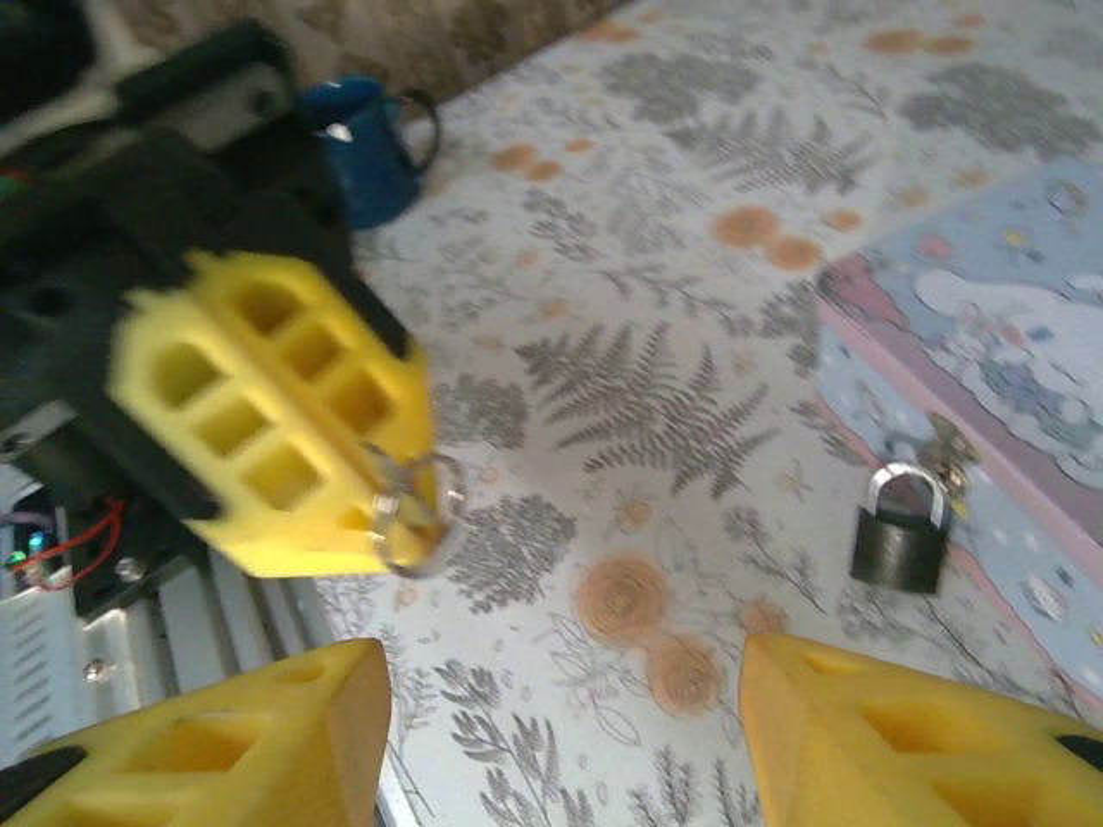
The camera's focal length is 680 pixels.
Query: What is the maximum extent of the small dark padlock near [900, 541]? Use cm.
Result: 4.7 centimetres
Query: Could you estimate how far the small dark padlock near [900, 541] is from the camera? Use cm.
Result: 24.6 centimetres
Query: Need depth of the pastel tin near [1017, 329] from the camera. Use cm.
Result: 23.2 centimetres
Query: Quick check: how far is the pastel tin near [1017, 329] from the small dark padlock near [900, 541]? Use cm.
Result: 8.5 centimetres
